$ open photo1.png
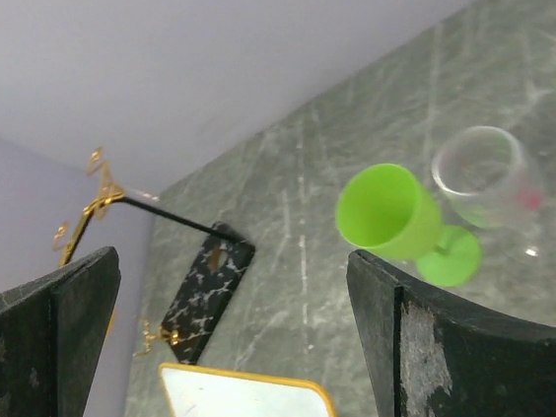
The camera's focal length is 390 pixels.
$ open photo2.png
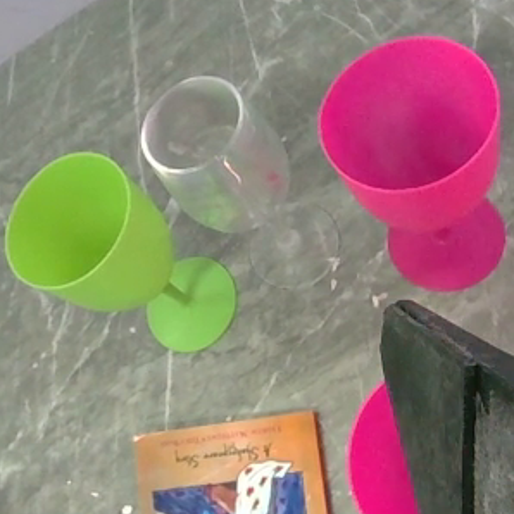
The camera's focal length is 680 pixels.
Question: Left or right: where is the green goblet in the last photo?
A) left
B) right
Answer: A

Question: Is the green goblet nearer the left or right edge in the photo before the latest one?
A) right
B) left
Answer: A

